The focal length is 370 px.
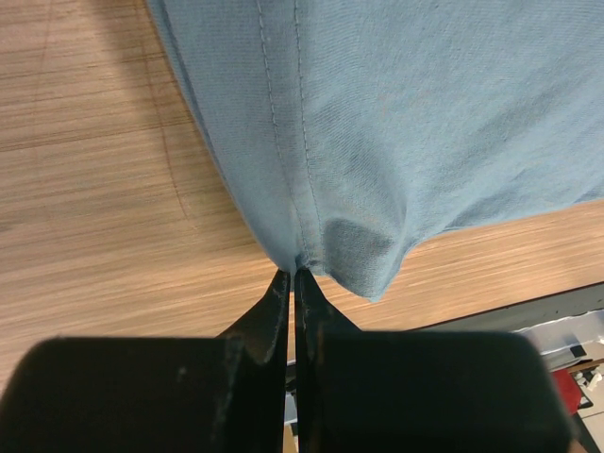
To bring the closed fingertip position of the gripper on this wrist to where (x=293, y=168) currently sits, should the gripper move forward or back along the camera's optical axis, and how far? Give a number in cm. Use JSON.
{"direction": "back", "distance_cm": 3.8}

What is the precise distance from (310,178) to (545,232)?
0.169m

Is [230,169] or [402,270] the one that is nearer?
[230,169]

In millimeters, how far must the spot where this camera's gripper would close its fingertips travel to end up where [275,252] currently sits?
14

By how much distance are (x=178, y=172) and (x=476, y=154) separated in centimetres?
9.9

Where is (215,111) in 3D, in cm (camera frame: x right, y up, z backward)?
(-2.1, 2.8, -8.7)

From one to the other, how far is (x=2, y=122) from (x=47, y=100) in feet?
0.038

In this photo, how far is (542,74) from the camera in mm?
104

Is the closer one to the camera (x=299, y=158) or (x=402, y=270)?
(x=299, y=158)

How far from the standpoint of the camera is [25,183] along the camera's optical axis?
94mm

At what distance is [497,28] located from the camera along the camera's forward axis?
0.087 m

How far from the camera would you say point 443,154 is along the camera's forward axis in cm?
12.5

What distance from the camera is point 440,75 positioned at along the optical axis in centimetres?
9.5

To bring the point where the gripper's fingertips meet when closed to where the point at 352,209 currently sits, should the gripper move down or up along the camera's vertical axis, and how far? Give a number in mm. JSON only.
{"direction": "up", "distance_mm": 25}

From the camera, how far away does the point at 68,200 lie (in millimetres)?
102

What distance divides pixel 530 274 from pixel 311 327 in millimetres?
260

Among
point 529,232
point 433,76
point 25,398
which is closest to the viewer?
point 25,398

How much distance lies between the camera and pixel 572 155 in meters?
0.145

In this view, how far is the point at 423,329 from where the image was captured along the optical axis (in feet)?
1.138

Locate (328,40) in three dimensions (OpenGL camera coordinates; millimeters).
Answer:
(6, 41, -79)

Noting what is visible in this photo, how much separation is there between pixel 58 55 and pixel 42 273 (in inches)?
3.44

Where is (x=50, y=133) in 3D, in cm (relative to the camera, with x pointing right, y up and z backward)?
(-5.8, 2.2, -8.4)

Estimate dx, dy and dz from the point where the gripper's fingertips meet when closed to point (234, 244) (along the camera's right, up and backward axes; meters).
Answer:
(-0.023, 0.012, 0.007)

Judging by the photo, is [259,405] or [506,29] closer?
[259,405]

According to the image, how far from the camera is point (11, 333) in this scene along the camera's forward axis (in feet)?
0.523

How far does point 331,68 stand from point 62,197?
7.9cm

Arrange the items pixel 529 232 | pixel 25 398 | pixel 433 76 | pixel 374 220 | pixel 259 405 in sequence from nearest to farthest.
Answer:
pixel 25 398 → pixel 259 405 → pixel 433 76 → pixel 374 220 → pixel 529 232
